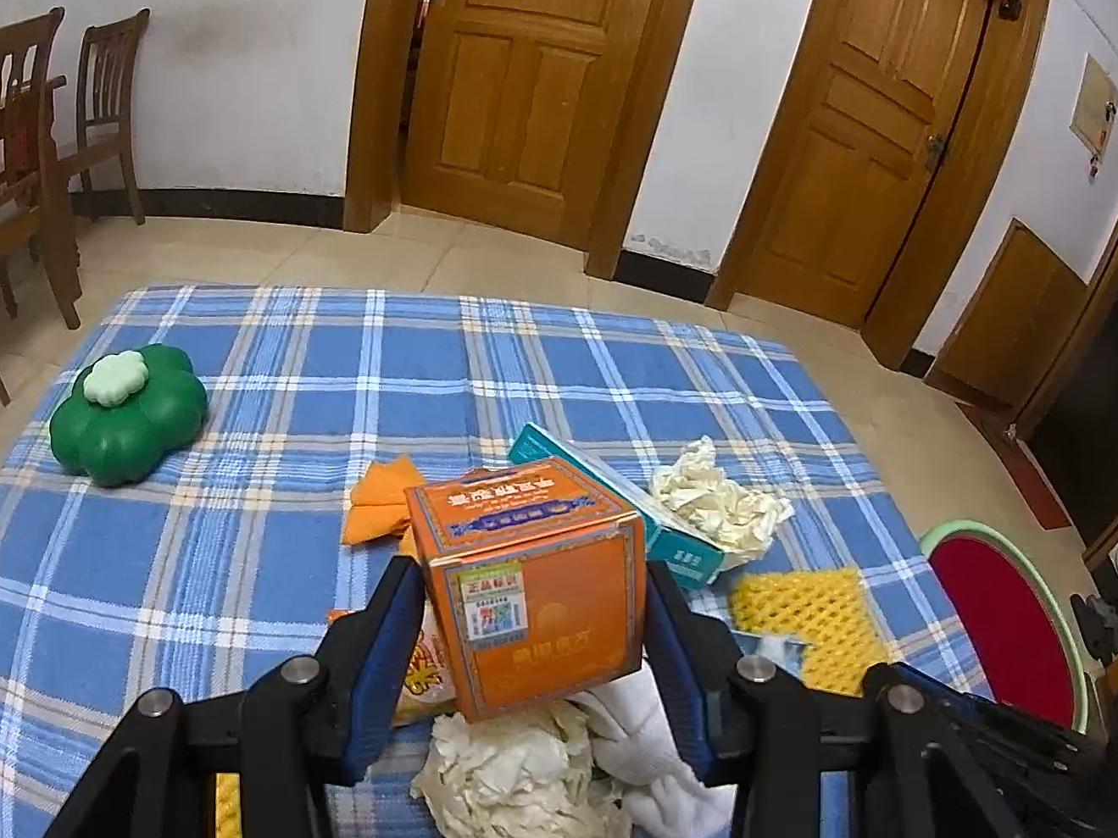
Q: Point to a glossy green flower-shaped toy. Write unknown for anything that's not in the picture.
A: <127, 419>
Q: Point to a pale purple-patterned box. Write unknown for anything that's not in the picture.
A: unknown
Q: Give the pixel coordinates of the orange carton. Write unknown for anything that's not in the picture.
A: <534, 588>
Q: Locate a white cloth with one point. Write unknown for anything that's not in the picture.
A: <653, 766>
